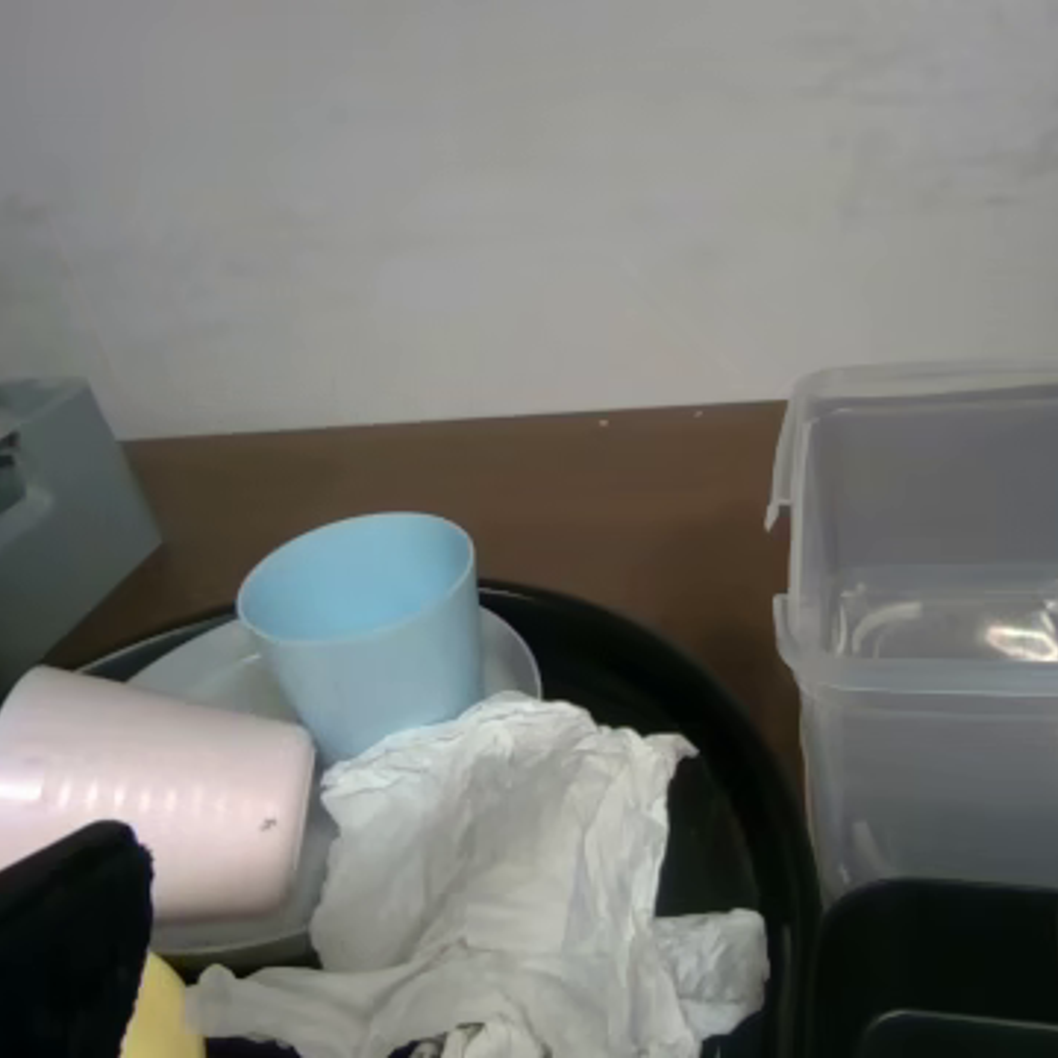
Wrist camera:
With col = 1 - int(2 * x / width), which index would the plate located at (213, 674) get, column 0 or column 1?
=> column 1
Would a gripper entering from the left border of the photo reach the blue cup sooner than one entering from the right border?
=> yes
